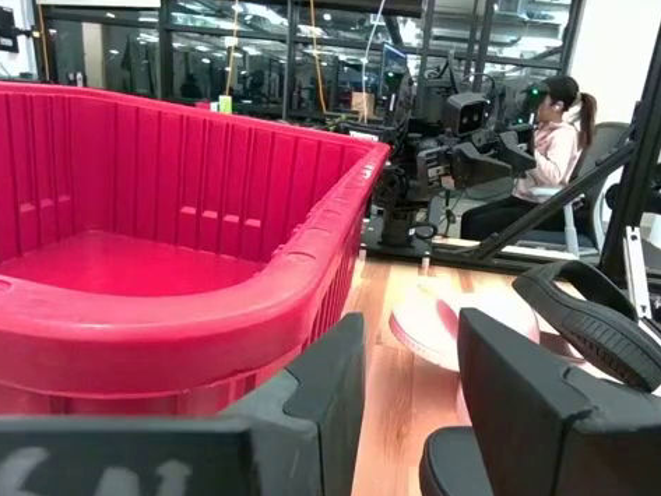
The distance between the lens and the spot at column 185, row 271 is 0.62 m.
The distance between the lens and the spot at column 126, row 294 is 0.55 m.
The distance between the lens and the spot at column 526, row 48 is 4.08 m.
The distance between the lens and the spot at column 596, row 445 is 0.05 m.
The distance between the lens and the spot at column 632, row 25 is 3.76 m.
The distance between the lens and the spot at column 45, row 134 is 0.59 m.
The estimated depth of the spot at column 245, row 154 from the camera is 0.64 m.
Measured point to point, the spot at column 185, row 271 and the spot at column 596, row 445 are 0.62 m apart.
